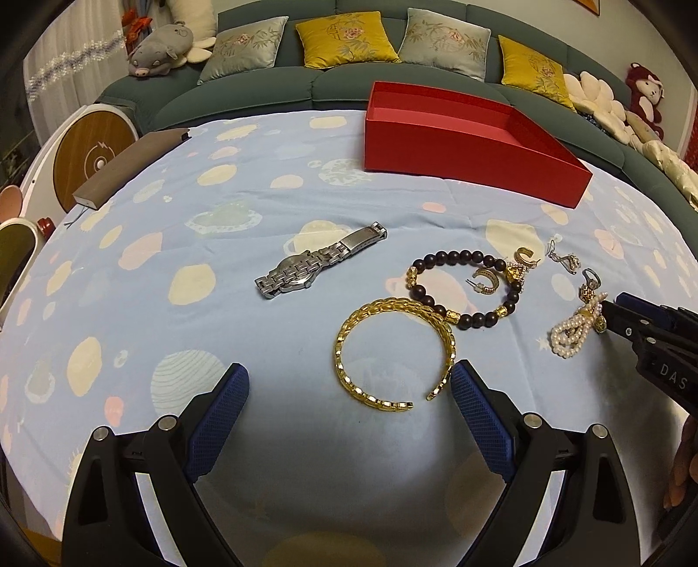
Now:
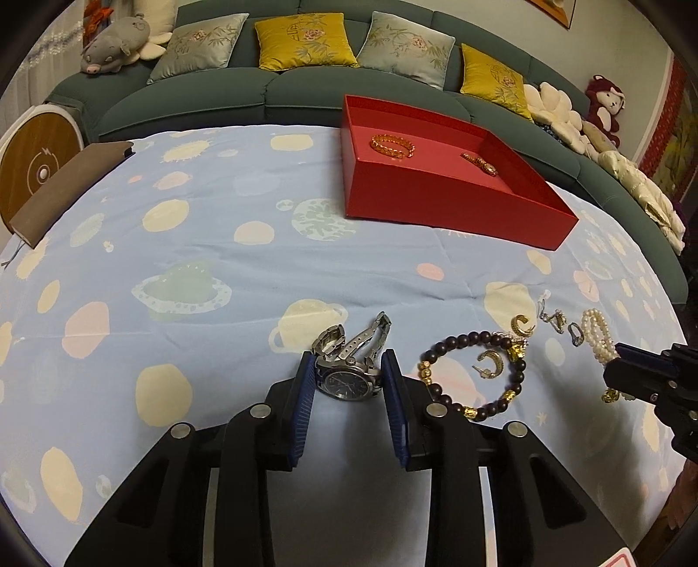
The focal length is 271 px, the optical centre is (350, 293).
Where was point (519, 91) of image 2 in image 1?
[559, 81]
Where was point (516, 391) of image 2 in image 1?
[508, 308]
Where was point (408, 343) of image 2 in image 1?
[403, 254]
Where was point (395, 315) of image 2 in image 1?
[394, 234]
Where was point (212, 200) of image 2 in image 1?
[256, 163]
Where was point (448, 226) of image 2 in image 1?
[459, 178]
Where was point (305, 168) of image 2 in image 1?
[336, 139]
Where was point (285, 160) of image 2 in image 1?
[320, 134]
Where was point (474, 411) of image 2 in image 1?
[457, 315]
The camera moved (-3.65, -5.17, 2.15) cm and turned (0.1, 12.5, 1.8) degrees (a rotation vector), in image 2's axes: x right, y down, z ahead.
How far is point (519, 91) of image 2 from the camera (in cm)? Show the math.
Match in image 1: (559, 81)
Lens distortion: too large to triangulate
Depth by eye ~ 89.3 cm
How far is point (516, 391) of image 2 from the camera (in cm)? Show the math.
Match in image 1: (508, 308)
Lens distortion: too large to triangulate
Depth by eye ~ 13.0 cm
